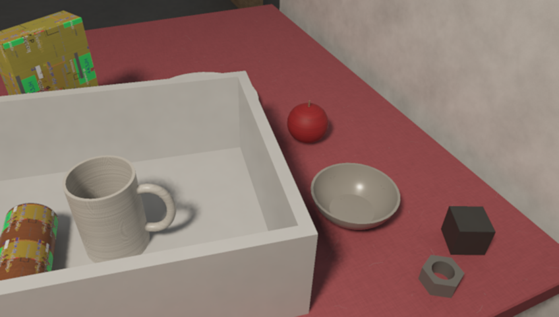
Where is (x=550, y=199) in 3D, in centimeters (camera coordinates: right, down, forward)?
(34.2, 5.2, 57.8)

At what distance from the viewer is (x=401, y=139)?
2.321 feet

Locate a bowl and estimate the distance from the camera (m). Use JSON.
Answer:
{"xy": [354, 195], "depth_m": 0.600}

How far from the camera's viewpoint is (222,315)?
0.428m

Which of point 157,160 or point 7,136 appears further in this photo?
point 157,160

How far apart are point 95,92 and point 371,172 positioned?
1.190 feet

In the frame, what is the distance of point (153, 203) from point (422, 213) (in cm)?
34.4

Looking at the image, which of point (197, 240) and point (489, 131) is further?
point (489, 131)

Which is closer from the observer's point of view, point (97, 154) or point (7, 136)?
point (7, 136)

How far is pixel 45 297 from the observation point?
351mm

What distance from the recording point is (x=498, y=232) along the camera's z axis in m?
0.562

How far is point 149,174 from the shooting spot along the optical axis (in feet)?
2.048

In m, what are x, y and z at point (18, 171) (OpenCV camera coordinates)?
(-0.345, 0.017, 0.603)

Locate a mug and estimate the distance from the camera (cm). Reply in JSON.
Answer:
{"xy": [115, 213], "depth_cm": 45.9}

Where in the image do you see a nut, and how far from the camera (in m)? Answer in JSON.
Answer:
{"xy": [442, 269], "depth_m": 0.505}

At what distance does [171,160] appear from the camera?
647 millimetres

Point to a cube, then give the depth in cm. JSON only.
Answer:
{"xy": [467, 230], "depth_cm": 50.7}

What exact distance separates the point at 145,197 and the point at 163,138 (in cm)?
8.9

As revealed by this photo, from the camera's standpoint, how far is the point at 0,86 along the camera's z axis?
798 mm

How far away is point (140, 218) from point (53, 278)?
0.149 metres

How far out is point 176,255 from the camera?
14.55 inches
